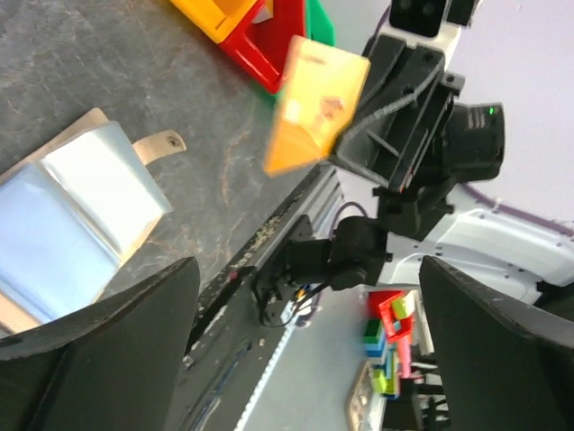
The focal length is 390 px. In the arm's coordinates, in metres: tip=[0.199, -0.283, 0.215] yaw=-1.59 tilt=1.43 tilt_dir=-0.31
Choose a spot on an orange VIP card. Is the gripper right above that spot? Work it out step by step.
Orange VIP card: at (327, 70)
Where the gripper would land: (9, 300)
Error right in the image ≈ 0.008 m
Error up in the image ≈ 0.097 m
Image right, in the arm's axes = (cos(yaw), sin(yaw)) = (cos(-1.59), sin(-1.59)) = (-0.019, -1.000)
Image up, in the arm's axes = (-sin(yaw), cos(yaw)) = (1.000, -0.019)
Move = error right * image right + error up * image up = 0.008 * (-0.019, -1.000) + 0.097 * (1.000, -0.019) = (0.097, -0.010) m
New position = tip + move = (0.199, -0.283) + (0.097, -0.010) = (0.296, -0.293) m
Length of the move = sqrt(0.097^2 + (-0.010)^2) = 0.098 m
Lined up (within 0.02 m)? 0.098 >= 0.02, so no
